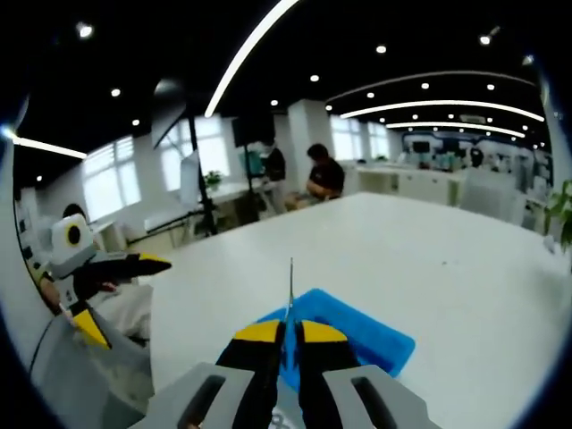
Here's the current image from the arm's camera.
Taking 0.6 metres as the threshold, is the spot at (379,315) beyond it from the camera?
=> No
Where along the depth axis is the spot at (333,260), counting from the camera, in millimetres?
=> Relative to the camera, the spot at (333,260) sits at a depth of 433 millimetres.
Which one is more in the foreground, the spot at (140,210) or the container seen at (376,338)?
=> Of the spot at (140,210) and the container seen at (376,338), nearest the camera position is the container seen at (376,338).
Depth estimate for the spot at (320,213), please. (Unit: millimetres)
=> Seen from the camera, the spot at (320,213) lies at a depth of 811 millimetres.
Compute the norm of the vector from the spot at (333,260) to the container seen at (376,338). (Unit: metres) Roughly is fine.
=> Measured point to point, the spot at (333,260) and the container seen at (376,338) are 0.26 metres apart.
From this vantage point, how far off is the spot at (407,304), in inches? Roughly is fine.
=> The spot at (407,304) lies at roughly 10 inches from the camera.
